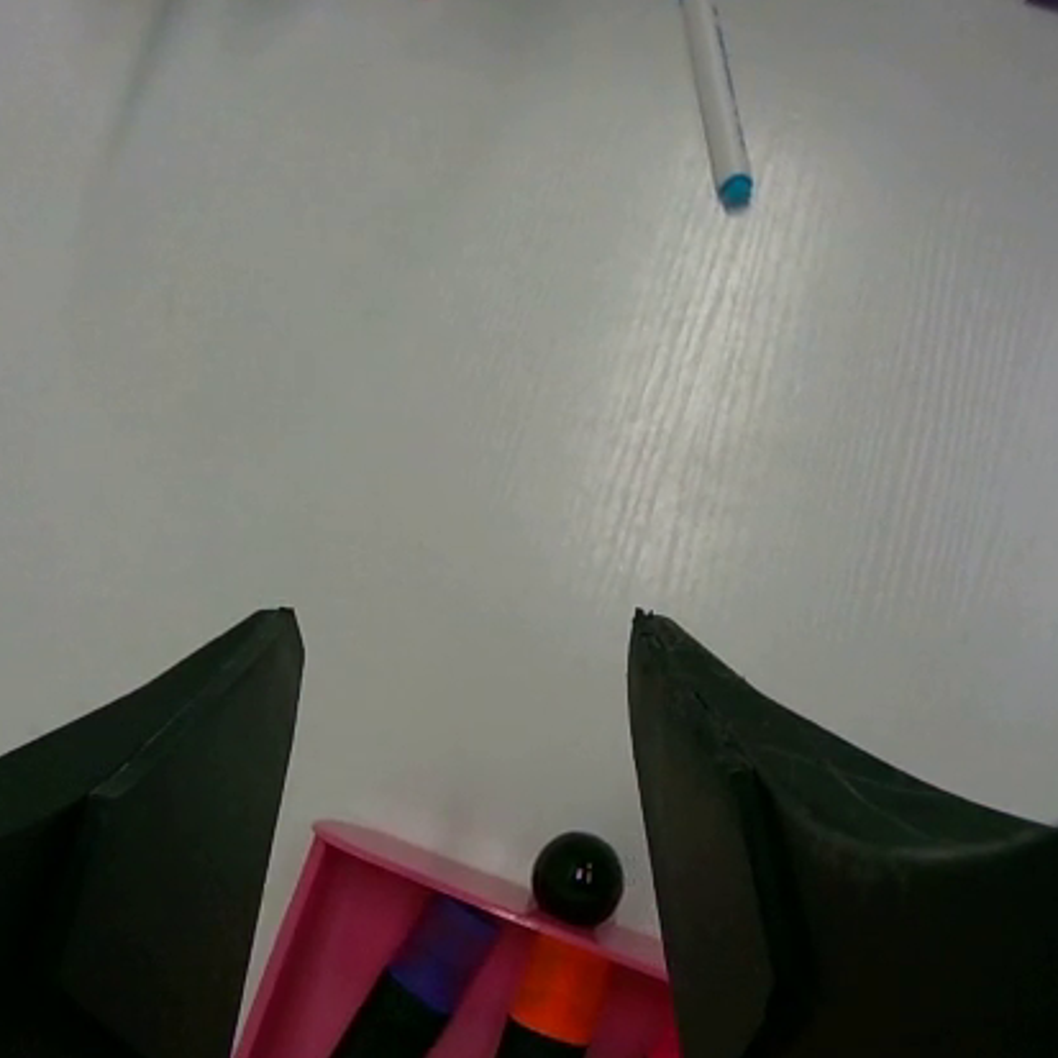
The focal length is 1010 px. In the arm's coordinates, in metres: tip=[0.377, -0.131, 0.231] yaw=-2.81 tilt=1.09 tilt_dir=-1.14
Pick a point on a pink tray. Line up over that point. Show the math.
Pink tray: pixel (288, 1033)
Going straight down, the gripper lands at: (601, 690)
Error right in the picture ≈ -0.108 m
Error up in the picture ≈ -0.115 m
Picture right, in the arm's axes = (cos(yaw), sin(yaw)) = (cos(-2.81), sin(-2.81)) = (-0.946, -0.326)
Picture up, in the arm's axes = (-sin(yaw), cos(yaw)) = (0.326, -0.946)
Move = error right × picture right + error up × picture up = -0.108 × (-0.946, -0.326) + (-0.115) × (0.326, -0.946) = (0.065, 0.144) m
New position = tip + move = (0.377, -0.131) + (0.065, 0.144) = (0.442, 0.013) m
Length of the move = √(0.065² + 0.144²) = 0.158 m
Lined up already (within 0.02 m)? 0.158 ≥ 0.02, so no
